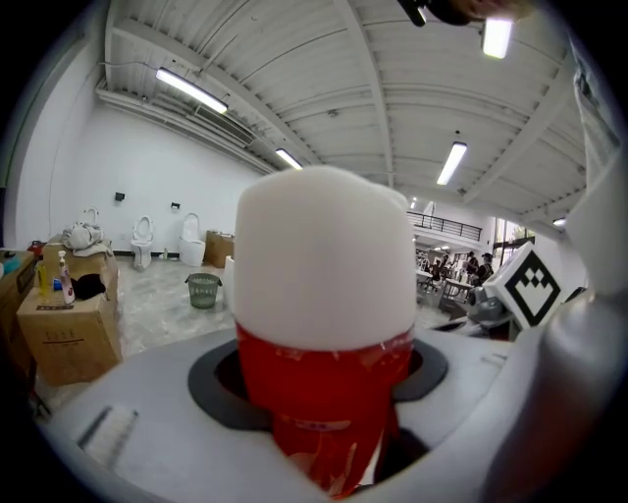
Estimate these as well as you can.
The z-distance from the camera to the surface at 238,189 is 335.7 cm.
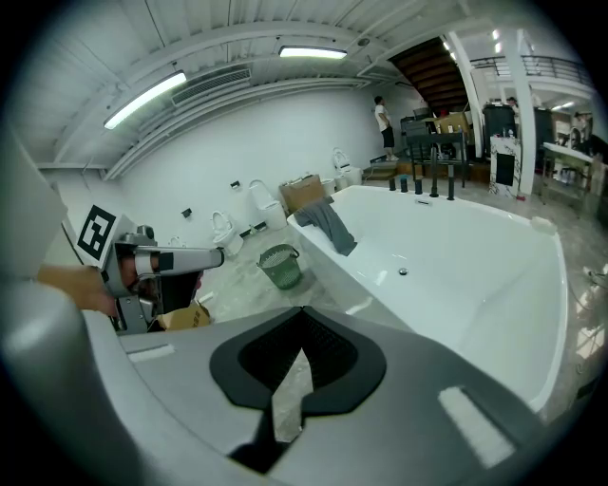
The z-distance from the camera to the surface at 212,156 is 223.1 cm.
